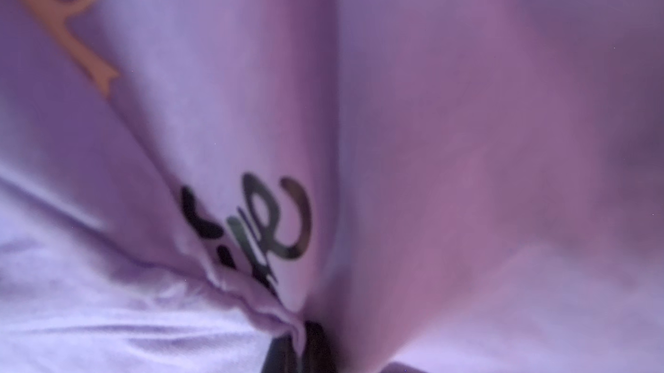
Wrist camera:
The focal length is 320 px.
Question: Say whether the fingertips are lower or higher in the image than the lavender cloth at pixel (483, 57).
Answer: The fingertips are lower in the image.

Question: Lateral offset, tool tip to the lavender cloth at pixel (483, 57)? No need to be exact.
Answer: From here, 4 cm right.

